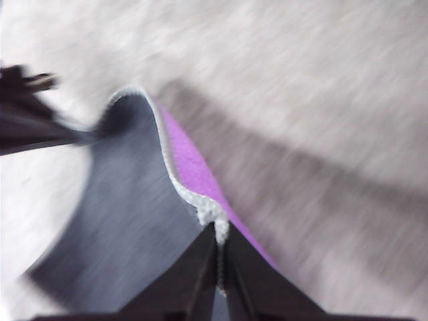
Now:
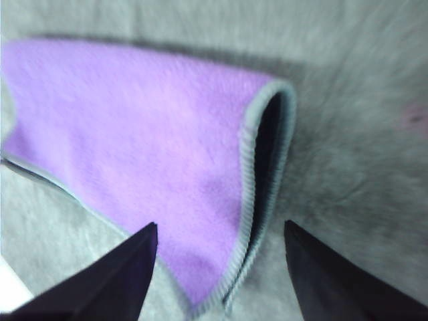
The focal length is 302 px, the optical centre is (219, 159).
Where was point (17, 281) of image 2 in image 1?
out of view
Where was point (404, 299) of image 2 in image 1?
on the gripper
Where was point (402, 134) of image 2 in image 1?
out of view
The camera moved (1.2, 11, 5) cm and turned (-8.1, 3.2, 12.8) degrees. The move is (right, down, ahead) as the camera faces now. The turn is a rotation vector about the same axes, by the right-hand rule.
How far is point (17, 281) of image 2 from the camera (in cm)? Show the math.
Same point in image 1: out of view, so can't triangulate
Depth by eye ≈ 35.3 cm
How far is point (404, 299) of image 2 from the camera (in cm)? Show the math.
Same point in image 1: it moves with the camera, so can't triangulate
Depth by eye ≈ 7.1 cm
